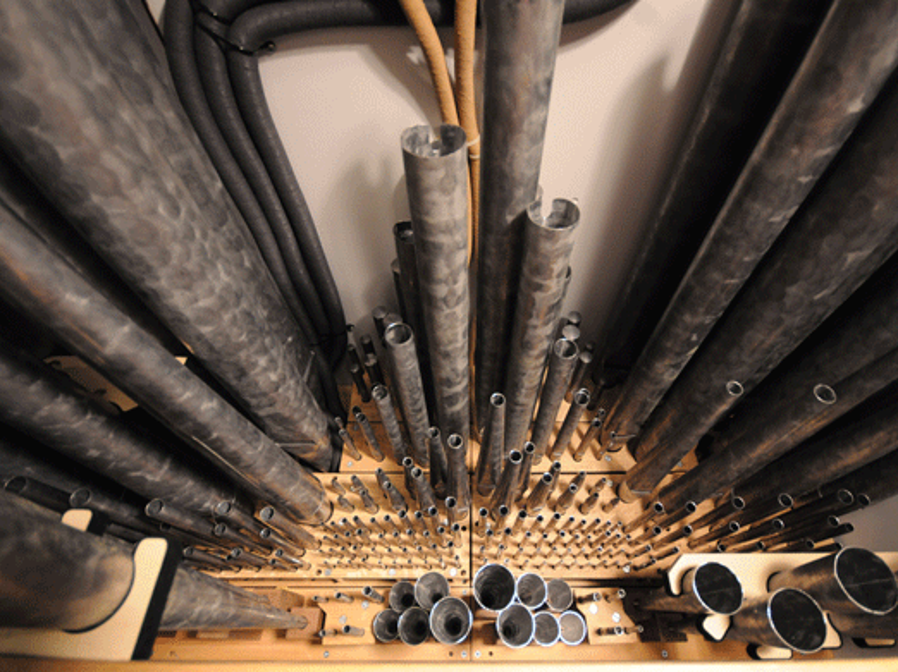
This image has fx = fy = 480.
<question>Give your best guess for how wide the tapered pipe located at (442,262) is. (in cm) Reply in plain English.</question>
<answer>roughly 7.3 cm</answer>
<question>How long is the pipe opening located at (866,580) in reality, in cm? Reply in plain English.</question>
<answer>Around 10.9 cm long.</answer>
